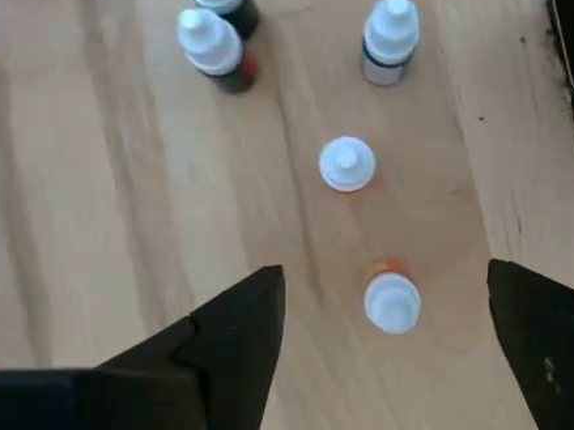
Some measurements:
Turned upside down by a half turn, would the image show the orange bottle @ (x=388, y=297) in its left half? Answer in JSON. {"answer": "yes"}
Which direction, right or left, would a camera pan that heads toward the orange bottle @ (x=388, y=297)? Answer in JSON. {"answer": "right"}
